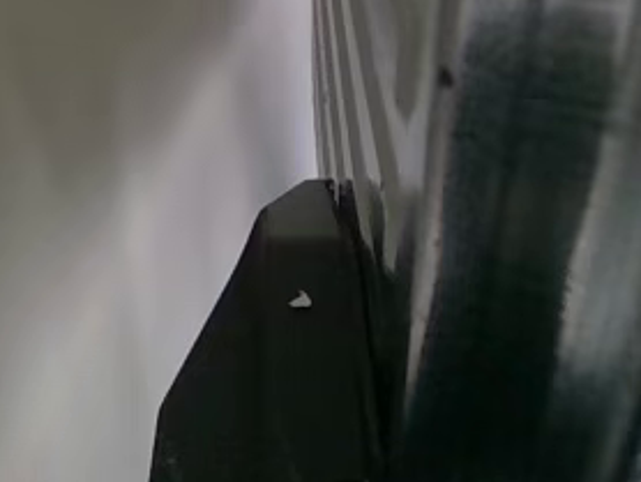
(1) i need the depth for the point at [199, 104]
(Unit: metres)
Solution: Estimated at 0.218 m.
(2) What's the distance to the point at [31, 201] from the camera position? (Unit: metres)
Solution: Roughly 0.142 m from the viewpoint.
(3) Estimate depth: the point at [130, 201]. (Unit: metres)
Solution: Around 0.181 m.
